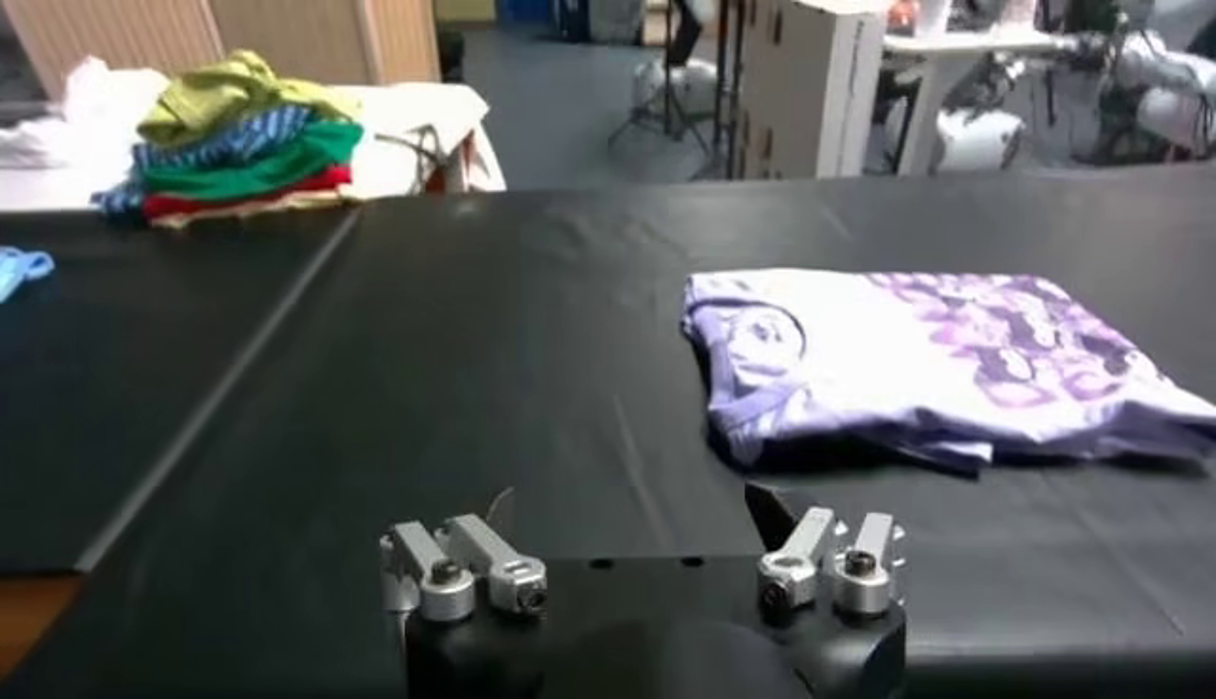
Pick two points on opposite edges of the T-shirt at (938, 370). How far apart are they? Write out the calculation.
True size ≈ 28.7 cm
Edges: (710, 365), (1164, 375)
Size in pixels = √((1164 - 710)² + (375 - 365)²) = 454 px
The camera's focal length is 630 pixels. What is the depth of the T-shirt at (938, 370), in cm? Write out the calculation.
Distance from the camera = focal length · true size / size in pixels = 630 · 28.7 / 454 = 39.8 cm
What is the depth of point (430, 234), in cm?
64.9
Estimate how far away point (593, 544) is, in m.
0.326
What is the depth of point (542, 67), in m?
4.956
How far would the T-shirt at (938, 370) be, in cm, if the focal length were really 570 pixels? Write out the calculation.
Distance from the camera = focal length · true size / size in pixels = 570 · 28.7 / 454 = 36.0 cm
